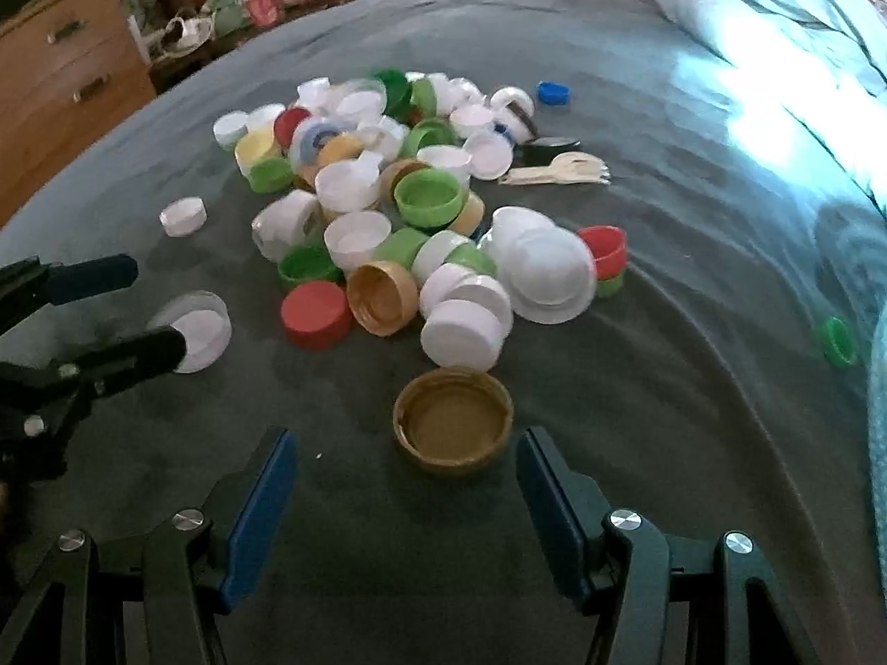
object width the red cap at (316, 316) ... 2.7 cm
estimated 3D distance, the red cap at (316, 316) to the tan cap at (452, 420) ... 6.5 cm
